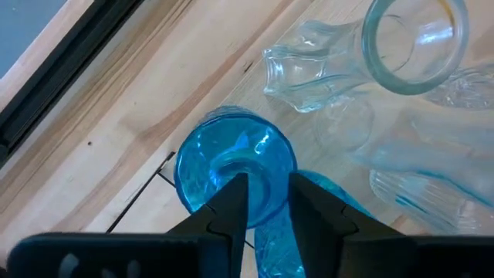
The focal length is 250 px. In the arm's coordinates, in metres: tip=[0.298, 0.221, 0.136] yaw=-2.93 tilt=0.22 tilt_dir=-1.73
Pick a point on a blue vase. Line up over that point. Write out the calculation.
Blue vase: at (235, 166)
Going straight down, the gripper lands at: (271, 184)
Gap right in the image ~ -0.015 m
Gap up in the image ~ 0.009 m
Image right, in the arm's axes = (cos(yaw), sin(yaw)) = (cos(-2.93), sin(-2.93)) = (-0.978, -0.210)
Image up, in the arm's axes = (-sin(yaw), cos(yaw)) = (0.210, -0.978)
Move = gap right * image right + gap up * image up = -0.015 * (-0.978, -0.210) + 0.009 * (0.210, -0.978) = (0.017, -0.006) m
Goal = tip + move = (0.298, 0.221) + (0.017, -0.006) = (0.315, 0.215) m
Distance to move = sqrt(0.017**2 + (-0.006)**2) = 0.018 m
Already lined up (within 0.02 m)? 0.018 < 0.02, so yes
